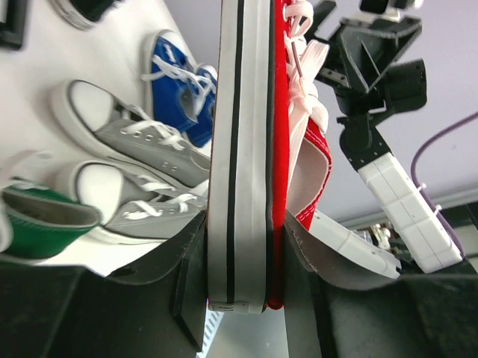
1. Tell me if the white toe cap at pixel (92, 102) would slide into a 10 centimeters opening without touching the sides.
yes
2. Estimate the distance that separates the green shoe at pixel (42, 221) and the grey shoe at pixel (115, 130). In centimeters, please.
15.3 centimeters
3. Pick the nearer of the grey shoe at pixel (115, 130) and the green shoe at pixel (42, 221).
the green shoe
4. Please tell me the depth of the white toe cap at pixel (92, 102) as seen from the camera. In centimeters, please.
34.1 centimeters
